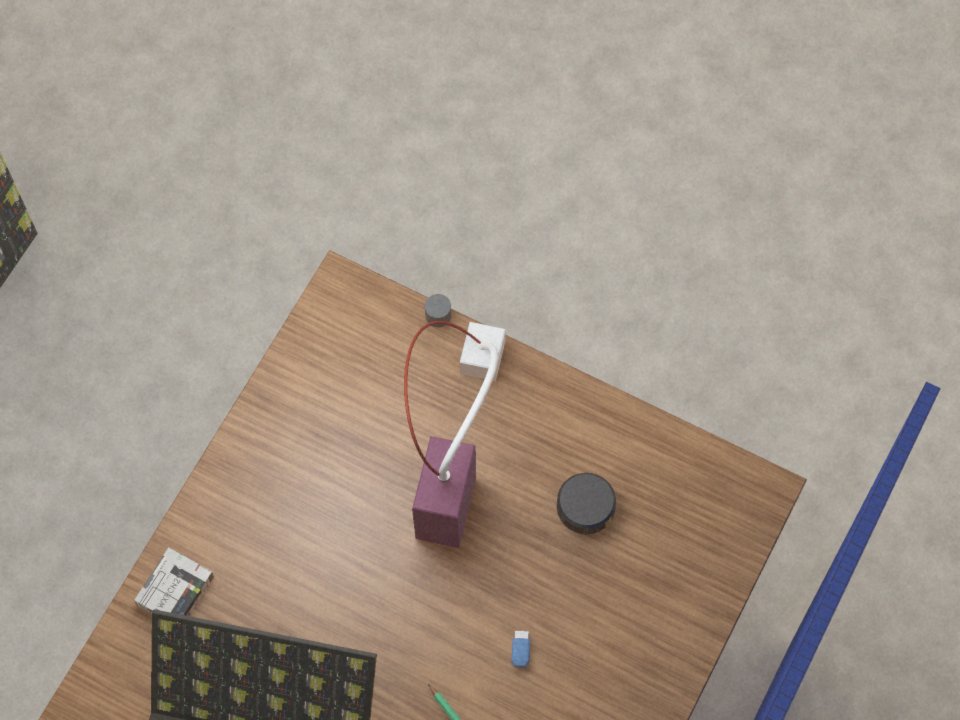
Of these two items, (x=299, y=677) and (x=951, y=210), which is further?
(x=951, y=210)

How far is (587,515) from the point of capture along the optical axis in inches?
113.63

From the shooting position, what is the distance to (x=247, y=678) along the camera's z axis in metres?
2.730

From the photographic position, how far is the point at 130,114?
161.94 inches

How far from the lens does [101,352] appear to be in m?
3.906

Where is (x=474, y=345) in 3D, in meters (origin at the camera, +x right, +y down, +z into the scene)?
(-0.008, -0.021, 2.978)

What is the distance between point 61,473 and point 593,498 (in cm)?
132.0

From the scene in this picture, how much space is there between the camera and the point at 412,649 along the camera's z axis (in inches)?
112.05

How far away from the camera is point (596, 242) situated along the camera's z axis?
3993 millimetres

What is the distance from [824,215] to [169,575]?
67.63 inches

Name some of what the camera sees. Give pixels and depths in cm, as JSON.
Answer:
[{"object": "plug", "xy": [520, 649], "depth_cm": 283.0}, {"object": "cylinder", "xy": [438, 309], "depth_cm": 301.4}]

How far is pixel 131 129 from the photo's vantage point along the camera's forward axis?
13.450 ft

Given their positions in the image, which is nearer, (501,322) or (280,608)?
(280,608)

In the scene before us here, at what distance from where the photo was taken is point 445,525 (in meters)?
2.820

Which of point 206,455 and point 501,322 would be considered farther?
point 501,322

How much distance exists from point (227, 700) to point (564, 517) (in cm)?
54.1

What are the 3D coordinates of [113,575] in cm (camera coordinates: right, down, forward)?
(-67.8, 39.9, 372.9)

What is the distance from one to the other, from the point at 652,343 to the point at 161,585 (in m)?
1.358
